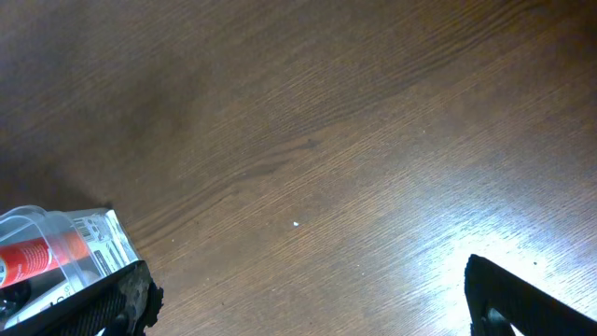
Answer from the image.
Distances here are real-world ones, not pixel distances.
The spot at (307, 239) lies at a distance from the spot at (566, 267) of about 26.6 cm.
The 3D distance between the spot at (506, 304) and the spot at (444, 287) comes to 27.7 cm.
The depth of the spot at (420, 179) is 31.3 cm.
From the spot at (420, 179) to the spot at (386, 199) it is 4.0 cm.
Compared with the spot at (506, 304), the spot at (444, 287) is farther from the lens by 24.0 cm.
